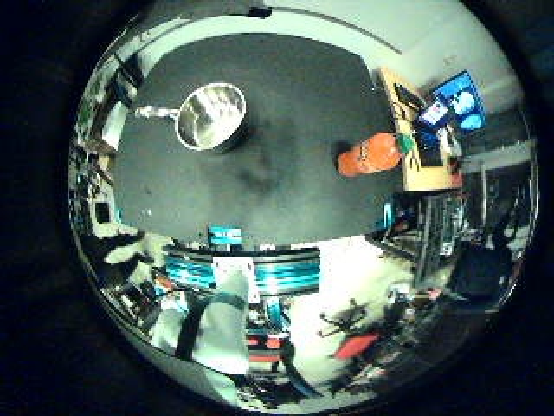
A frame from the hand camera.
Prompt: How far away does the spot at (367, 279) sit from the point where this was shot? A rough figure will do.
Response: 114 centimetres

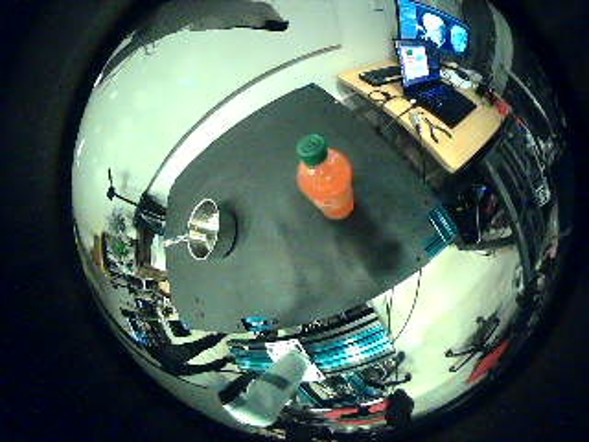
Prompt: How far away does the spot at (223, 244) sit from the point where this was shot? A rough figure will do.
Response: 32 centimetres

